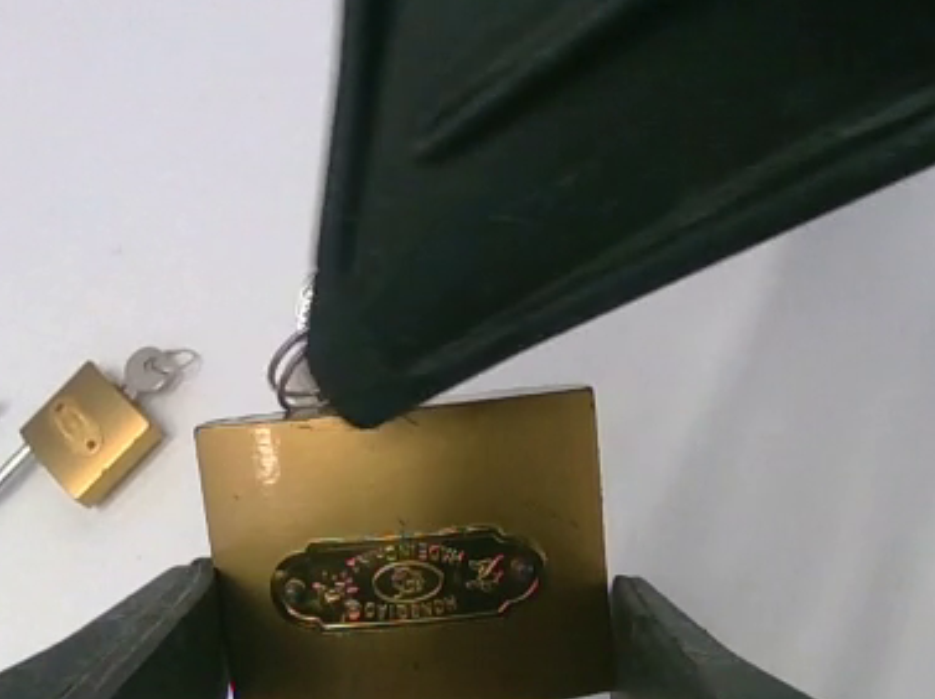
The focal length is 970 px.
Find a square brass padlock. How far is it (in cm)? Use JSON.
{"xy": [88, 435], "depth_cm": 35.9}
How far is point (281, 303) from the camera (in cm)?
37.6
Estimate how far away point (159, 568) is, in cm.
34.9
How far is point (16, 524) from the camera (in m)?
0.37
